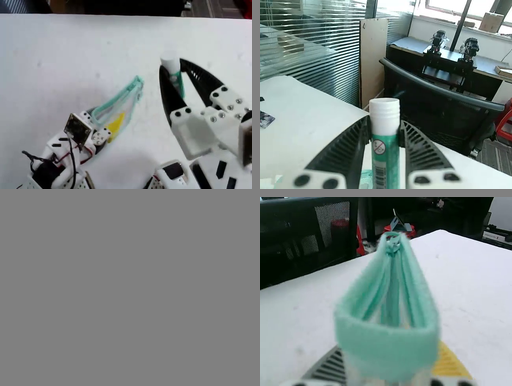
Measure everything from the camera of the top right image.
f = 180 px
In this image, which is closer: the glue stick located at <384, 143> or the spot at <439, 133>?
The glue stick located at <384, 143>
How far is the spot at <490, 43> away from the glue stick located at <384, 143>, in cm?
~212.0 cm
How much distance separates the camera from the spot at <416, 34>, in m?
~2.058 m
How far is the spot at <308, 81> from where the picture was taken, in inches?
~40.4 in
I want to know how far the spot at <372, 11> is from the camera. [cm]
~124.9 cm
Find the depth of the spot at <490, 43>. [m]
~1.871 m
